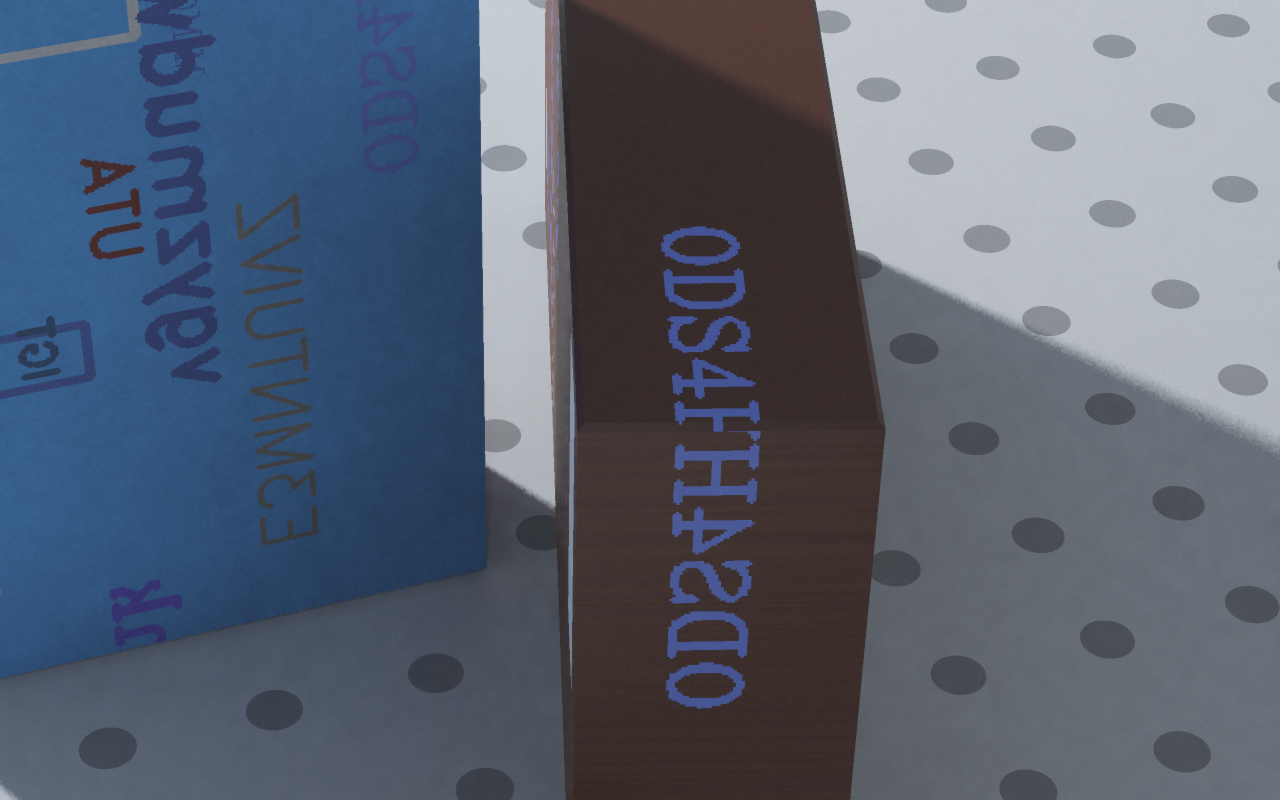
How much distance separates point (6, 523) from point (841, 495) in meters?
0.137

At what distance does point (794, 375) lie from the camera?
365 mm

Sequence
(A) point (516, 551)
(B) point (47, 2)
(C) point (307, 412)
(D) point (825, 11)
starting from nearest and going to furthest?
(B) point (47, 2)
(C) point (307, 412)
(A) point (516, 551)
(D) point (825, 11)

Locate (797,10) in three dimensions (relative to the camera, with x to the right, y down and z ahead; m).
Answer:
(0.022, -0.054, 0.426)

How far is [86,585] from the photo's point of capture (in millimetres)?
451

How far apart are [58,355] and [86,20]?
0.054 m

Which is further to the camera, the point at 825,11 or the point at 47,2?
the point at 825,11

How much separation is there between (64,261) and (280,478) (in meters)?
0.054

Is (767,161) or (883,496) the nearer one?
(767,161)

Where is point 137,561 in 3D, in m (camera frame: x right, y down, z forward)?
(-0.074, 0.024, 0.452)

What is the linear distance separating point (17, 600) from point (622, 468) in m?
0.127

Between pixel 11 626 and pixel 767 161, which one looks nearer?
pixel 767 161

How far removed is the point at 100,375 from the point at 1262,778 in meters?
0.177

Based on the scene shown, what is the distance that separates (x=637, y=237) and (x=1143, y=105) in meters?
0.222

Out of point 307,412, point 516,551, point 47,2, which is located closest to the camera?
point 47,2

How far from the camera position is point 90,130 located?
1.322 feet

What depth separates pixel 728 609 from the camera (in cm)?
37.6

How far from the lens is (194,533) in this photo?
0.452m

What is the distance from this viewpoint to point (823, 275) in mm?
380

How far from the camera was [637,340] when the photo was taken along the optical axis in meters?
0.369

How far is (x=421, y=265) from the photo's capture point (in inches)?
17.16

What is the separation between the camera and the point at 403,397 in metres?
0.450

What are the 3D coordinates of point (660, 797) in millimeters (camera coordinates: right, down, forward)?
(3, 51, 397)
